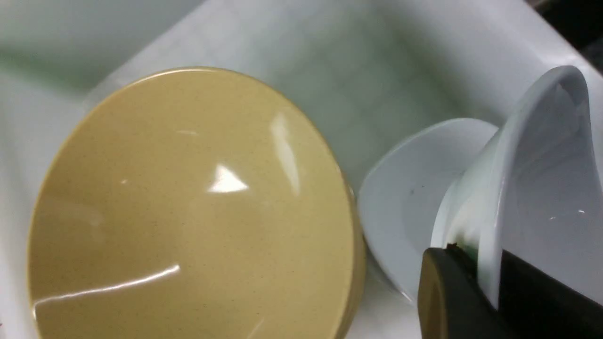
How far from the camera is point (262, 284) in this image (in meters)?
0.310

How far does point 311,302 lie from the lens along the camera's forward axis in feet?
0.868

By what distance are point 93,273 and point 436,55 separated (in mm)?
310

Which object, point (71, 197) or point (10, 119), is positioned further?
point (10, 119)

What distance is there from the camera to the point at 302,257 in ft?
0.941

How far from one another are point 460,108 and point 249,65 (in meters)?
0.223

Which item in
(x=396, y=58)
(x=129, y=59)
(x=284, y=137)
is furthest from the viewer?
(x=129, y=59)

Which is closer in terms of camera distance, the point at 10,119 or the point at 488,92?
the point at 488,92

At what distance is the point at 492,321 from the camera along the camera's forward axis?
0.276 ft

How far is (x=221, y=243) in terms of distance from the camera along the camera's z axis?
0.337 m

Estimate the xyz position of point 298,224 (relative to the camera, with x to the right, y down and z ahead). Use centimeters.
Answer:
(-0.3, 3.4, 29.4)

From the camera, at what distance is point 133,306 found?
312mm

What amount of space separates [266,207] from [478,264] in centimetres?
23.1

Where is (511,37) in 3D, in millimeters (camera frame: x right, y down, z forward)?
(117, -77, 240)

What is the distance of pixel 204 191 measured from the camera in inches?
13.38

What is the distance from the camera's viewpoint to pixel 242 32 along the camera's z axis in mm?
470

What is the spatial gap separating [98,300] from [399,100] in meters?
0.298

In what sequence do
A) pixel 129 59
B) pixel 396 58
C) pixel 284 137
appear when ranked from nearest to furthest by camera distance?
pixel 284 137 < pixel 396 58 < pixel 129 59

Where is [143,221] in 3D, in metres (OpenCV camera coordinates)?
(-0.126, 0.037, 0.337)

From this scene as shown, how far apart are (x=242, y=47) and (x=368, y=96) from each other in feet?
0.509

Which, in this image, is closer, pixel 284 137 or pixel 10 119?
pixel 284 137

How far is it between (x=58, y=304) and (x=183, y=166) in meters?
0.126

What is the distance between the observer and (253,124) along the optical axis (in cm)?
29.4
